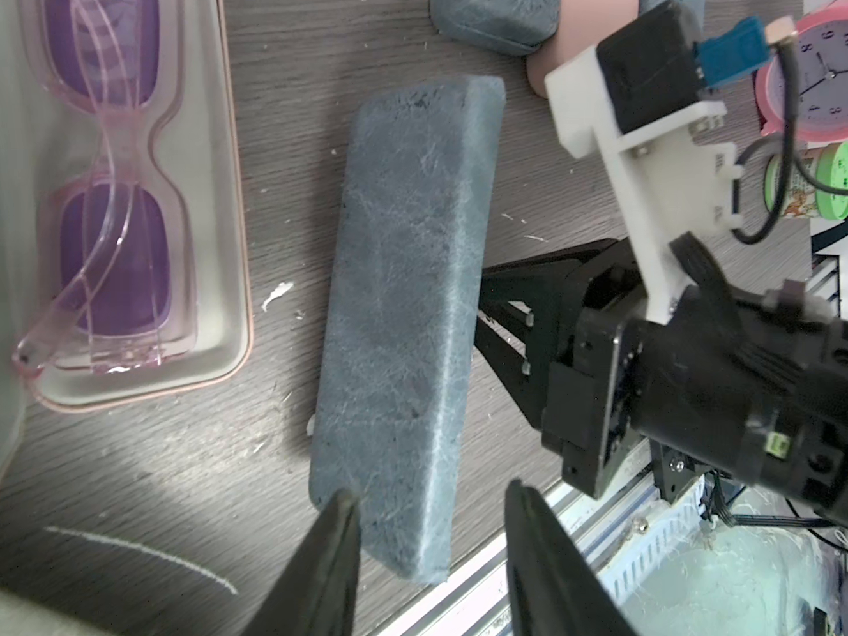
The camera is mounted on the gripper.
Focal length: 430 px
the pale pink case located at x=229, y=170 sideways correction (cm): left: 8.0
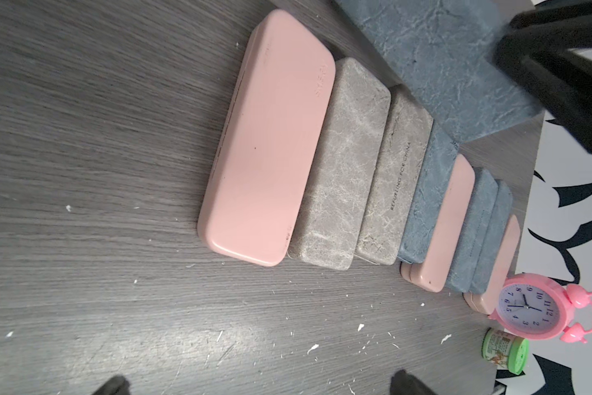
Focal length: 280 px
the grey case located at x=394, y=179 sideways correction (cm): right: 13.4
